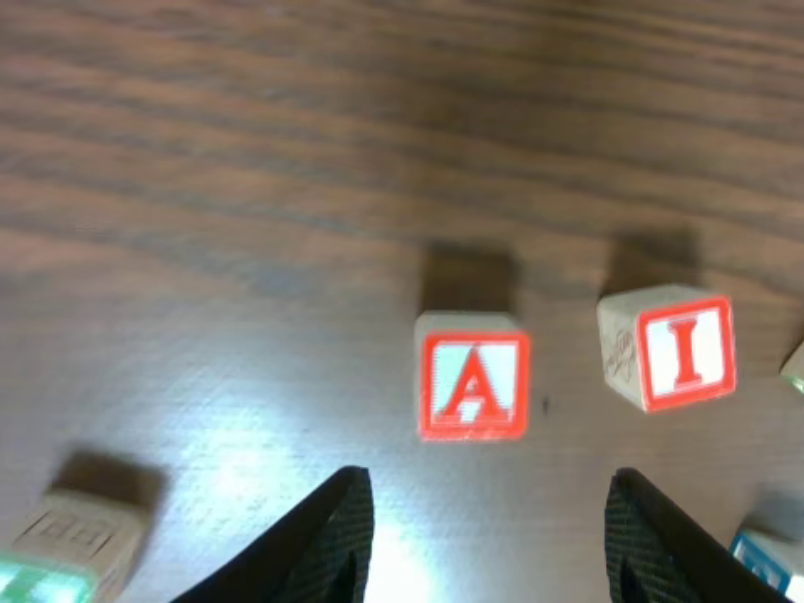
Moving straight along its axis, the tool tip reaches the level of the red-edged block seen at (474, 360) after 53 mm.
